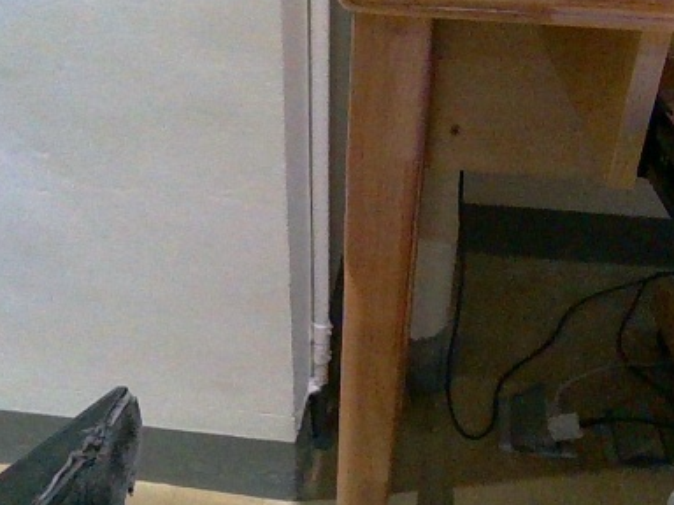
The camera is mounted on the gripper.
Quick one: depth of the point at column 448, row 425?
110.5 cm
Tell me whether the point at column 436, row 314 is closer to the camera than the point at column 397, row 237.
nope
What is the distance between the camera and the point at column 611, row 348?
128.4 cm
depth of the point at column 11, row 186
75.8 cm
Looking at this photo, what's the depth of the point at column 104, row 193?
75.0 cm
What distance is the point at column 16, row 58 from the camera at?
68.3 cm
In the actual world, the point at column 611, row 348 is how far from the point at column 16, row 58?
108.0 cm
